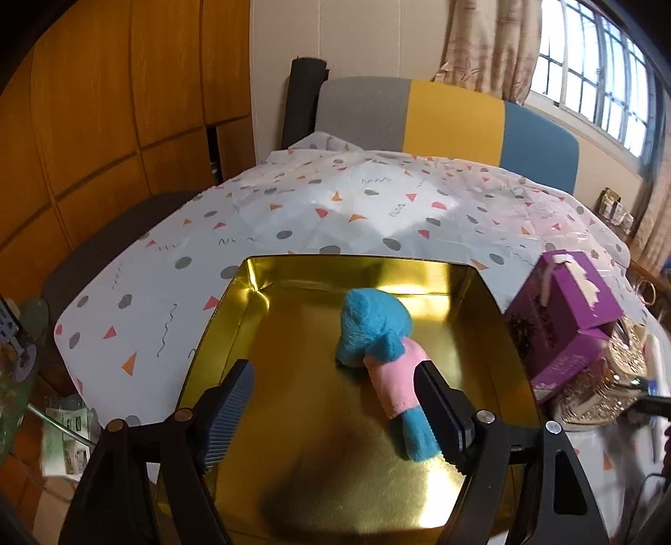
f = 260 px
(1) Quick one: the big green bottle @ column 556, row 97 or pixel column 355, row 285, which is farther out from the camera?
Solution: not found
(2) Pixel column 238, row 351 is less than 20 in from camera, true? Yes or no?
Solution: yes
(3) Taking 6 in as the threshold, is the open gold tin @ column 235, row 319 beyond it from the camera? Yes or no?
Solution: yes
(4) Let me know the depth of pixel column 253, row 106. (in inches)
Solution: 45.2
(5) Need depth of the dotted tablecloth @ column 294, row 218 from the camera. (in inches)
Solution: 17.9
